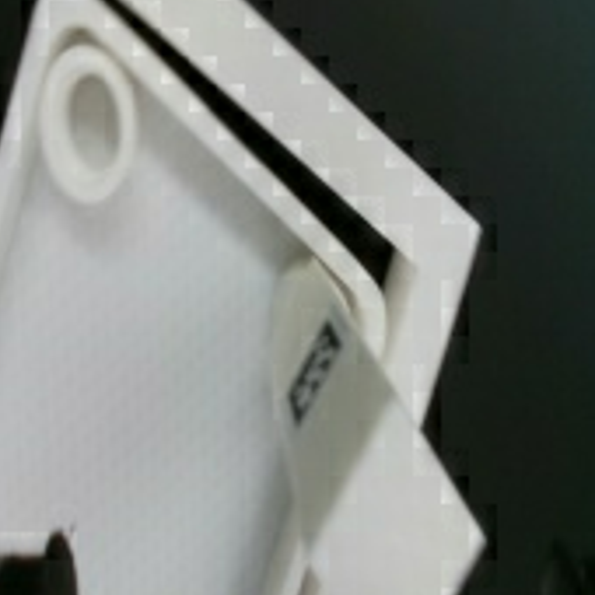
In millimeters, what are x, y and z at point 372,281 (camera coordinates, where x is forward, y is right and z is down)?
(231, 31, -4)

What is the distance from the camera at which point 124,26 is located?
206mm

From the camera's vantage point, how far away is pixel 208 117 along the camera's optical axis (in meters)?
0.211

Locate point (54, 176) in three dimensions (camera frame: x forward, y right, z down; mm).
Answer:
(228, -101, -28)

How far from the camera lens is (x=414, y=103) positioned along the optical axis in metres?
0.248

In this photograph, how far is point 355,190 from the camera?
0.222 metres

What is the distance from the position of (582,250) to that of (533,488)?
6.9 centimetres

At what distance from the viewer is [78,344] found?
23.8 cm

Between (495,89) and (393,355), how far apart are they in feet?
0.276

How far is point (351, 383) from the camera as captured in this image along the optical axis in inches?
5.77

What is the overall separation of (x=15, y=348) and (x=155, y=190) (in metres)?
0.071

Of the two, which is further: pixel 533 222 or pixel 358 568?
pixel 533 222

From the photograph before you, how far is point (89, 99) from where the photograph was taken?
22.4 centimetres

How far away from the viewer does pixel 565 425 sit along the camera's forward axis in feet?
0.911

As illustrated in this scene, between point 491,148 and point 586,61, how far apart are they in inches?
1.90

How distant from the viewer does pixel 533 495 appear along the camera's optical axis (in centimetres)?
28.0

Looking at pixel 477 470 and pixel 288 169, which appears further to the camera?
pixel 477 470

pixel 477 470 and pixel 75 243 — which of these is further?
pixel 477 470

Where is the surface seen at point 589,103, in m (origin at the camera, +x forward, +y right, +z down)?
(0.260, 0.134, -0.050)

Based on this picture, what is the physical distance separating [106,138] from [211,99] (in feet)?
0.146

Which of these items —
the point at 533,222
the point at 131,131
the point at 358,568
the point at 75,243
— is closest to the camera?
the point at 358,568

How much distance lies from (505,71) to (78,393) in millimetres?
206

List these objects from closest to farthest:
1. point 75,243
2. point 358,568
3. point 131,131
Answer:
1. point 358,568
2. point 131,131
3. point 75,243
